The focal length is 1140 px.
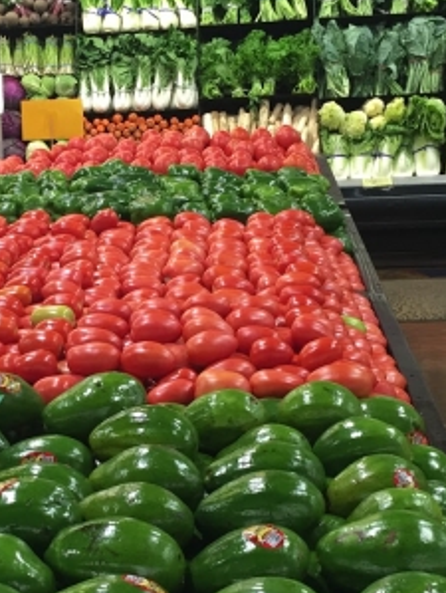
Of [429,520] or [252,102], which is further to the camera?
[252,102]

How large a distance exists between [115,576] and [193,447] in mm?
569

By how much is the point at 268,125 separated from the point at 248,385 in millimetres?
5247

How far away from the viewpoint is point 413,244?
7542 mm

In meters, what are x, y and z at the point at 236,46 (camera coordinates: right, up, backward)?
(0.08, 1.68, -7.91)

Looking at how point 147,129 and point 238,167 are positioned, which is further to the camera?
point 147,129

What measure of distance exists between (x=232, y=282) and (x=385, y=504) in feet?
5.53

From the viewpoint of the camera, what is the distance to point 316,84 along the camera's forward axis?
776 cm

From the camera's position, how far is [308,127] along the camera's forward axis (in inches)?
306

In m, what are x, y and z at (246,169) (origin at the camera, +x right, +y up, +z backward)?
(0.11, 0.59, -5.39)

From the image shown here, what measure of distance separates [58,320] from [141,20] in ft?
16.1

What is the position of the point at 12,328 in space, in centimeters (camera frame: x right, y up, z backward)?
(-57, -9, -307)

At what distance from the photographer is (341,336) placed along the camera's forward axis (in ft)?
9.37

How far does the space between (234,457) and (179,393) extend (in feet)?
1.97

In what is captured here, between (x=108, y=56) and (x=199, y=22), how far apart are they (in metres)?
0.63

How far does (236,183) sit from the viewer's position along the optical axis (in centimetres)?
502

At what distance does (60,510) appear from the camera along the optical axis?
5.69 ft

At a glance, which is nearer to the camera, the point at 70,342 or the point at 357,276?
the point at 70,342

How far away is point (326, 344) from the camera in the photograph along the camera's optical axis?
270 cm

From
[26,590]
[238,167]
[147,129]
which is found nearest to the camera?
[26,590]

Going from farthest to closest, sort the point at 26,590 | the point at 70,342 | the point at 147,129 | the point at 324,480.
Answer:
the point at 147,129 > the point at 70,342 > the point at 324,480 > the point at 26,590

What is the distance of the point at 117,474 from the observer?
1.86 metres

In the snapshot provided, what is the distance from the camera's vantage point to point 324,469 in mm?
2012
